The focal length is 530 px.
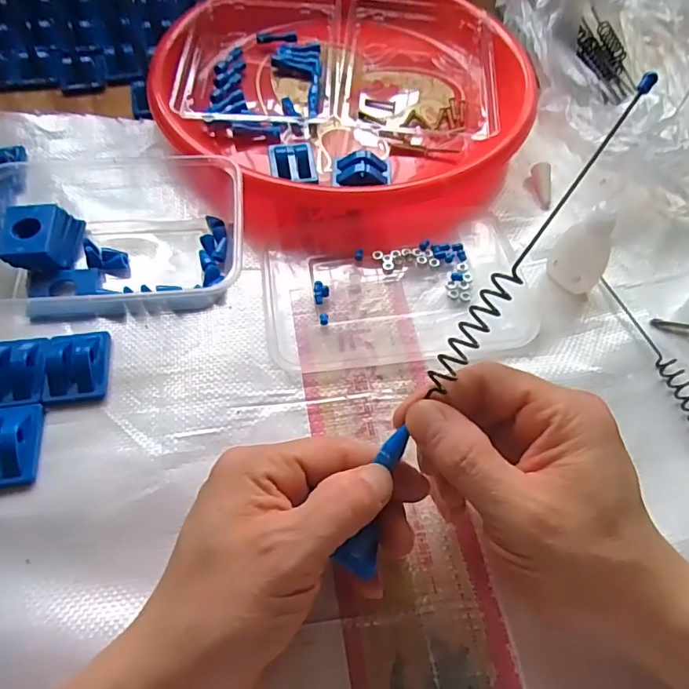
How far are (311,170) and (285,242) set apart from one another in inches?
2.63

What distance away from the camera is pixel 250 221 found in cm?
37.9

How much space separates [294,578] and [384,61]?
0.46m

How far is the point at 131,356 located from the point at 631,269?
340mm

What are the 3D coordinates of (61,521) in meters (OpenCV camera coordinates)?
(-0.144, 0.090, 0.268)

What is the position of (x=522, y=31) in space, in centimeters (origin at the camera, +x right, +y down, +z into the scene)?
(15.5, -27.2, 45.8)

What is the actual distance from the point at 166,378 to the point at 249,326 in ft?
0.19

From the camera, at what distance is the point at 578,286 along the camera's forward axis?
1.127 ft

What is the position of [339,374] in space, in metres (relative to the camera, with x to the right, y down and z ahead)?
(-0.003, 0.018, 0.316)

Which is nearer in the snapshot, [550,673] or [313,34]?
[550,673]

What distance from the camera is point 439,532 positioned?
269 mm

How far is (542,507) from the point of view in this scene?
0.623ft

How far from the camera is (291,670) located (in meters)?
0.23

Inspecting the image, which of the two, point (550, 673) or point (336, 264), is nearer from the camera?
point (550, 673)

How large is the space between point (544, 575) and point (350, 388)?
5.91 inches

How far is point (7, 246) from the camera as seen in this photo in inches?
13.06

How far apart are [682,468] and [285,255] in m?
0.27

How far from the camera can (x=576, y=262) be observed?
0.34 meters

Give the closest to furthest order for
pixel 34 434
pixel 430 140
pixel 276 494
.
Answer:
1. pixel 276 494
2. pixel 34 434
3. pixel 430 140

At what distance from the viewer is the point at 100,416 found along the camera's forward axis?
0.978 feet

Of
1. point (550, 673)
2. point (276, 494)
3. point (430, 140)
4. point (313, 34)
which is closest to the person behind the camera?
point (276, 494)

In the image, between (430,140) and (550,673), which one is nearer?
(550,673)

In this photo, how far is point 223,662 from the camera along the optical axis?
176 millimetres
